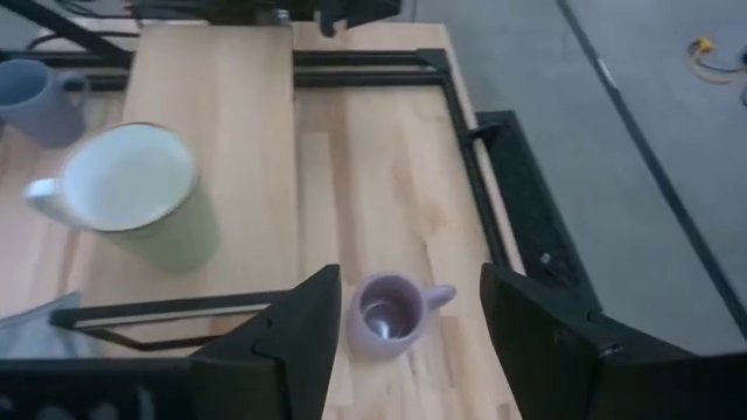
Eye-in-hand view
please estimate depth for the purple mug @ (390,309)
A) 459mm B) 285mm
A) 459mm
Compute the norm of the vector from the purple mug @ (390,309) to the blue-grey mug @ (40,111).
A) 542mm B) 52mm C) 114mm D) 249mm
A) 542mm
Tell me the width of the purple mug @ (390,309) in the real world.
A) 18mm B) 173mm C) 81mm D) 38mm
C) 81mm
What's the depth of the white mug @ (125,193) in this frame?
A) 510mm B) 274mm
B) 274mm
